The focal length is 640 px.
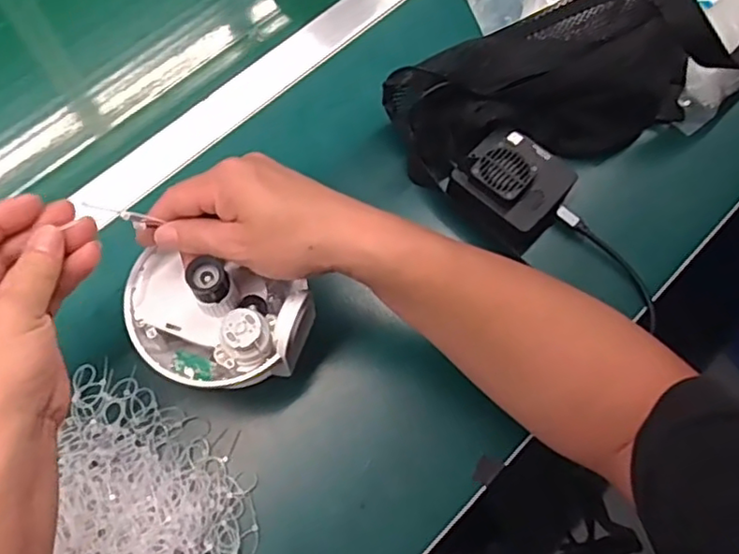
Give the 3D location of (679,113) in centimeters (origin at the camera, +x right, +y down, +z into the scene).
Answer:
(26.2, -14.0, 54.6)

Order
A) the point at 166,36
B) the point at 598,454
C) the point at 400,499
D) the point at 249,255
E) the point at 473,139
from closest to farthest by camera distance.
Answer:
the point at 249,255 → the point at 598,454 → the point at 400,499 → the point at 473,139 → the point at 166,36

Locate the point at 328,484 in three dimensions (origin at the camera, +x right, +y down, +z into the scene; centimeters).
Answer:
(-3.0, 14.2, 45.1)

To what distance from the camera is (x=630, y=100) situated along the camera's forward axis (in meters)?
0.521

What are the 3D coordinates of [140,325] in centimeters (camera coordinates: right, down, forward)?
(-15.0, 3.1, 41.4)

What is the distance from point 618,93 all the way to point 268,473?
398 millimetres

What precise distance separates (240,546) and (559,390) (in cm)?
23.1

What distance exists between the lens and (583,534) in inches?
22.86

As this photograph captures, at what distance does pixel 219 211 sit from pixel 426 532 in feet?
0.839

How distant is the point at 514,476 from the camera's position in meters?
0.619

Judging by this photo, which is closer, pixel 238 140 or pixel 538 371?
pixel 538 371

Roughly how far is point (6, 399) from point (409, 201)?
1.089ft

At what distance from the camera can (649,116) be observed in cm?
54.2

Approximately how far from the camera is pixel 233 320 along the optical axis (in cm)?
38.8

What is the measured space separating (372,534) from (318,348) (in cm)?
13.5

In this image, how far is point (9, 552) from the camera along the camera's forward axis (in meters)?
0.312

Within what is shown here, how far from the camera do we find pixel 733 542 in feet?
0.912

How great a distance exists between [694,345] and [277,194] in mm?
1087

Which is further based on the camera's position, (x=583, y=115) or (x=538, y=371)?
(x=583, y=115)

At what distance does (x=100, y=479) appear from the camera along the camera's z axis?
42.6 cm

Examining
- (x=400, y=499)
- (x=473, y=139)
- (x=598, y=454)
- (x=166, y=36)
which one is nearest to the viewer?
(x=598, y=454)

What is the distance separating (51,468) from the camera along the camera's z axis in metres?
0.344

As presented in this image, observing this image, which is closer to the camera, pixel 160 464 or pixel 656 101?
pixel 160 464
